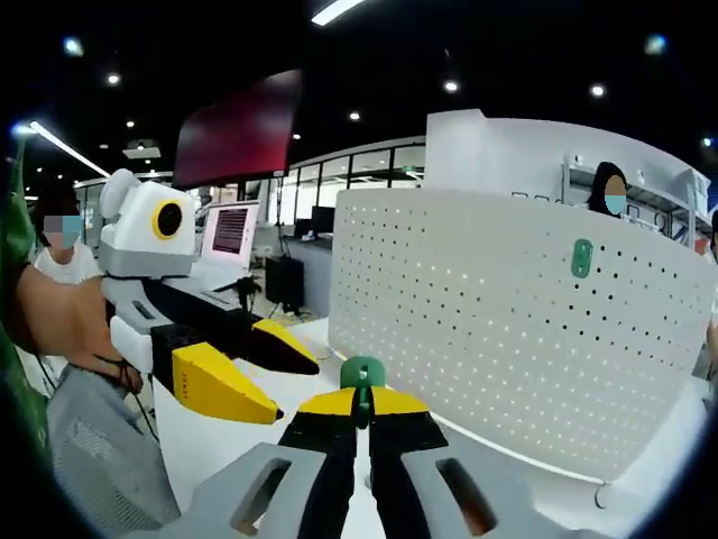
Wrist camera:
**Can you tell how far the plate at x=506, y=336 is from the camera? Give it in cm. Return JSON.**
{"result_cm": 26.5}

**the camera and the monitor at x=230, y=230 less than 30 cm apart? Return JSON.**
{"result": false}

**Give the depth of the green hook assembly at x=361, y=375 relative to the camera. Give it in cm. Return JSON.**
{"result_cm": 12.3}

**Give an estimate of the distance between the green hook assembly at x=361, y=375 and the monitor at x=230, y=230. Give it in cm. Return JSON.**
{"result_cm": 80.9}

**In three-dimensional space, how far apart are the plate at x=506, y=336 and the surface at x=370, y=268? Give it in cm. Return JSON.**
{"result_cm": 25.9}

